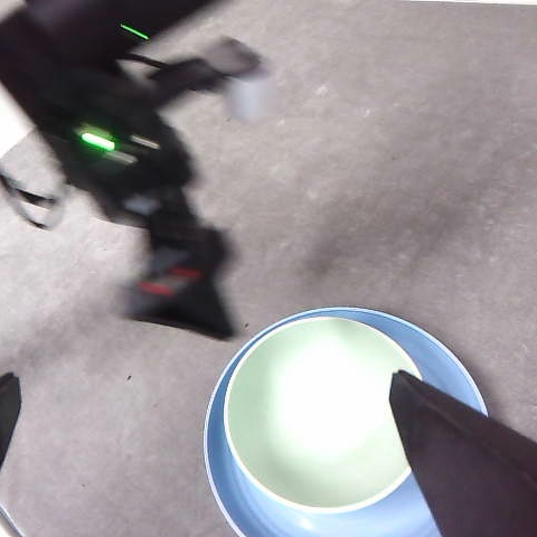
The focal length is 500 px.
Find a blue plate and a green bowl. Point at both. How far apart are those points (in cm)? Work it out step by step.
Blue plate: pixel (401, 515), depth ≈ 33.7 cm
Green bowl: pixel (311, 430), depth ≈ 37.7 cm
Gap across the image ≈ 6.7 cm
Depth gap = 37.7 − 33.7 = 4.0 cm
Distance = √(gap across the image² + depth gap²) = √(6.7² + 4.0²) = 7.8 cm
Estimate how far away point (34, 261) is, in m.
0.634
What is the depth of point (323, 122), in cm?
61.3
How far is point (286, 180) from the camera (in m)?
0.573
